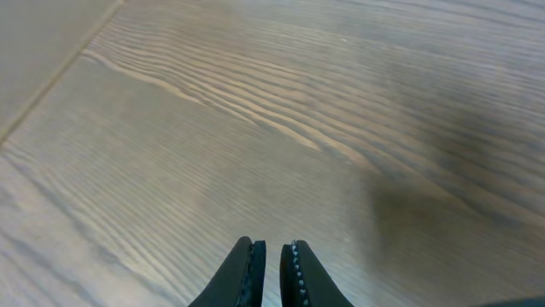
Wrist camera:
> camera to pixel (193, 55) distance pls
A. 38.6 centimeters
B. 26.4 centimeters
A
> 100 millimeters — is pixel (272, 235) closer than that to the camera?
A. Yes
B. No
B
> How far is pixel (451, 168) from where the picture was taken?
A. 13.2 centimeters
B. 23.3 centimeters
B
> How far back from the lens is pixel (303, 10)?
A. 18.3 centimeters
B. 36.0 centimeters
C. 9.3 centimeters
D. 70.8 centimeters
B
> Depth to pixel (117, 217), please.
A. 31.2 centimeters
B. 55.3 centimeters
A
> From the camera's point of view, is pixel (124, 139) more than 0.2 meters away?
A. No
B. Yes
B
